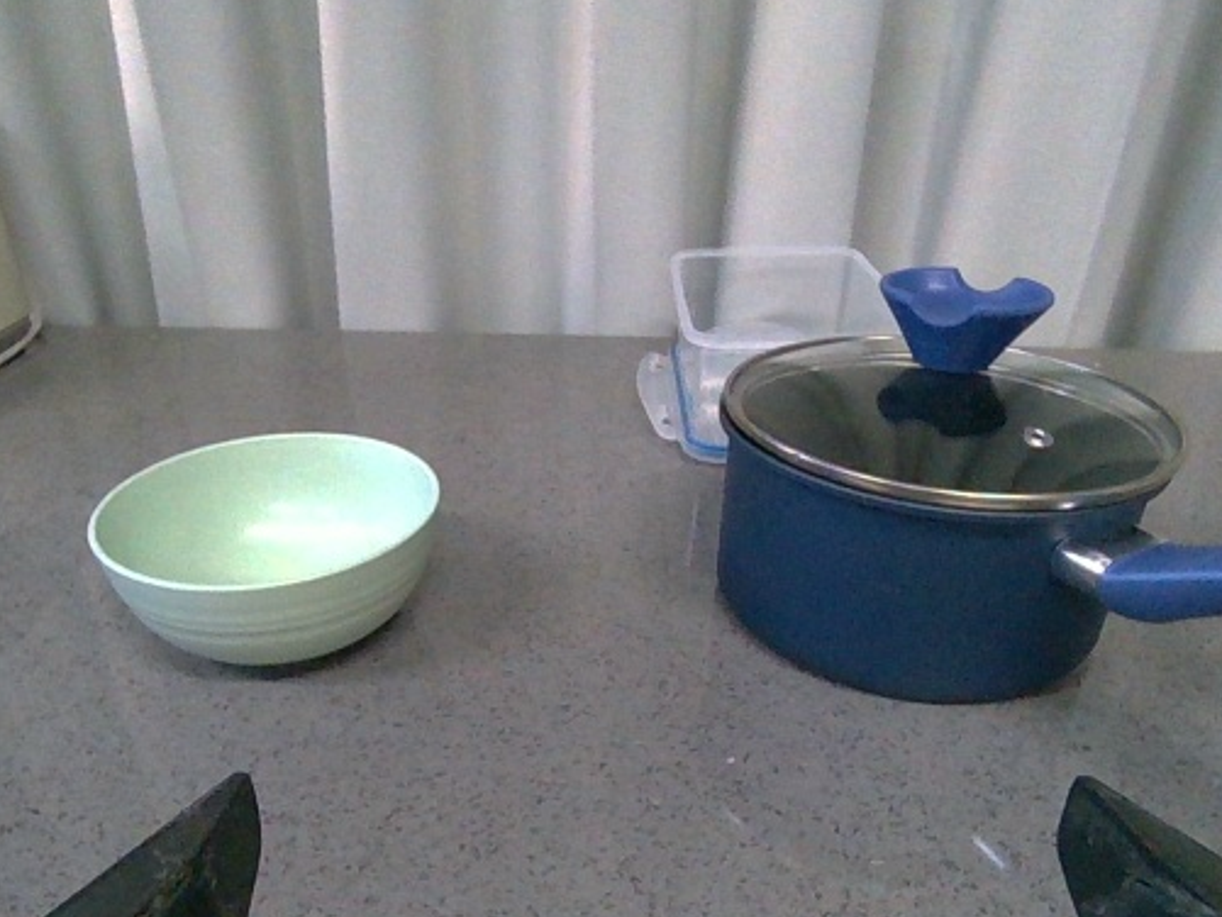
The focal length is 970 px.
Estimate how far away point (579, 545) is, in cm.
47.4
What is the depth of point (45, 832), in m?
0.311
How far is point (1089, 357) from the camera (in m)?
0.744
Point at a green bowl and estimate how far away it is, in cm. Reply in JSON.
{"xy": [254, 547], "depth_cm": 43.4}
